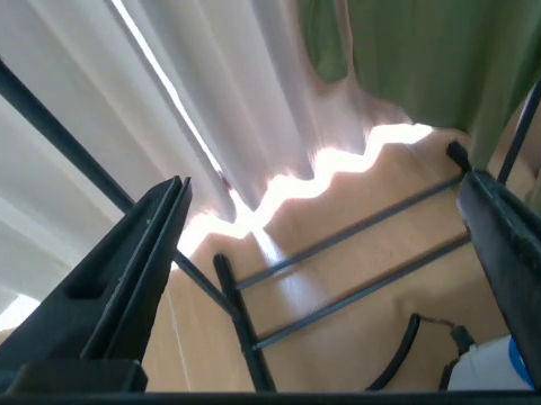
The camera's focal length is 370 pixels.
1. how far away is the spot at (86, 293) from the camera in this shot
Tell me briefly.
Approximately 4.1 inches.
2. The spot at (276, 243) or the spot at (452, 111): which one is nearer the camera? Answer in a sentence.
The nearer one is the spot at (452, 111).
3. Which sits closer to the camera, the spot at (485, 57) or the spot at (153, 46), in this frame? Answer in a sentence.
I'd say the spot at (485, 57).
4. Depth of the spot at (463, 23) from the viewer? Tell me briefly.
Depth: 16.7 inches.
5. Give me the range from the camera to the spot at (241, 250). Tell me briefly.
About 40.9 inches from the camera.
6. Distance from the spot at (153, 46) to the spot at (452, 111)? Tell me briefly.
Just about 19.8 inches.
